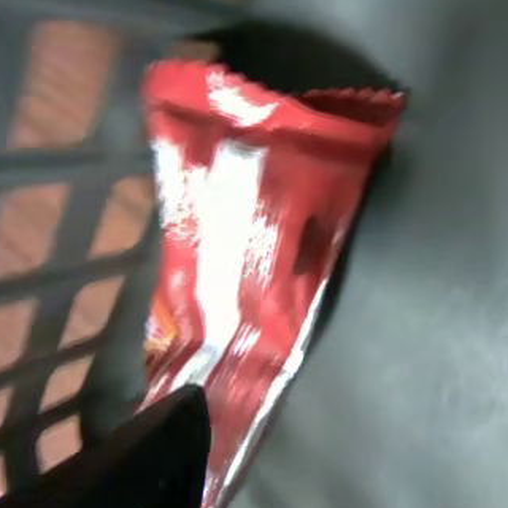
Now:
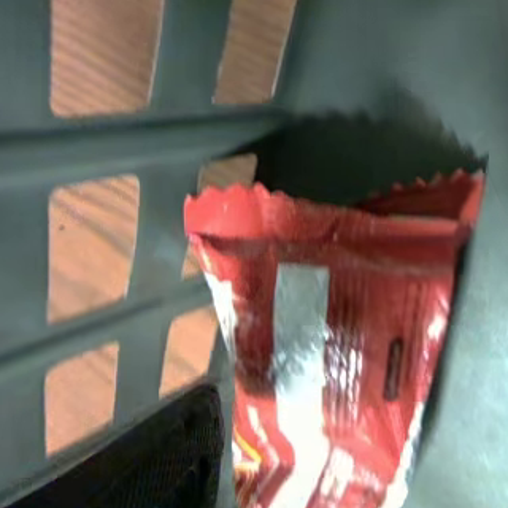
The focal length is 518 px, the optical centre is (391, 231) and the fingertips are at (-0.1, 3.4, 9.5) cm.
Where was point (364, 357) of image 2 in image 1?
[281, 232]
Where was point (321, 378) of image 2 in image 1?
[242, 244]
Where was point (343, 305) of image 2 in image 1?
[271, 183]
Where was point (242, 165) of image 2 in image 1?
[202, 50]
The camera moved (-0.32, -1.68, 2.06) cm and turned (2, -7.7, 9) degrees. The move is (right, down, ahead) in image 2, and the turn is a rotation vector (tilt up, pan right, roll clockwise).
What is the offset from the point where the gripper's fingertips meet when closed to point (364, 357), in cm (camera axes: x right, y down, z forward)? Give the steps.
In image 1: (281, 232)
Lens distortion: small
With the camera's turn undone = (281, 232) rotated by (-2, 7.7, -9) degrees = (355, 261)
Parallax in y = 261 − 357 = -96 px
Pixels from centre = 261 − 231 = 30 px
Depth = (focal length × move down − pixels from centre × move ahead) / parallax = (518 × (-1.68) − 30 × 2.06) / (-96) = (-870.24 − 61.8) / (-96) = -932.04 / (-96) = 9.7 cm
Right of the camera = (x − centre x) × depth / focal length = (364 − 391) × 9.7 / 518 = -0.5 cm
Down from the camera = (y − centre y) × depth / focal length = (357 − 231) × 9.7 / 518 = 2.4 cm
From the fingertips = (right, down, depth) − fingertips = (-0.5, 2.4, 9.7) − (-0.1, 3.4, 9.5) = (-0.4, -1.0, 0.2) cm
If I closed now, would that point be between the fingertips? maybe
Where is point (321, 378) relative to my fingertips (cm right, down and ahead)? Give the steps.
In image 1: (242, 244)
Lens distortion: small
With the camera's turn undone = (242, 244) rotated by (-2, 7.7, -9) degrees = (320, 279)
Parallax in y = 279 − 378 = -99 px
Pixels from centre = 279 − 231 = 48 px
Depth = (focal length × move down − pixels from centre × move ahead) / parallax = (518 × (-1.68) − 48 × 2.06) / (-99) = (-870.24 − 98.88) / (-99) = -969.12 / (-99) = 9.8 cm
Right of the camera = (x − centre x) × depth / focal length = (321 − 391) × 9.8 / 518 = -1.3 cm
Down from the camera = (y − centre y) × depth / focal length = (378 − 231) × 9.8 / 518 = 2.8 cm
From the fingertips = (right, down, depth) − fingertips = (-1.3, 2.8, 9.8) − (-0.1, 3.4, 9.5) = (-1.2, -0.6, 0.3) cm
If I closed now, would that point be between the fingertips? yes
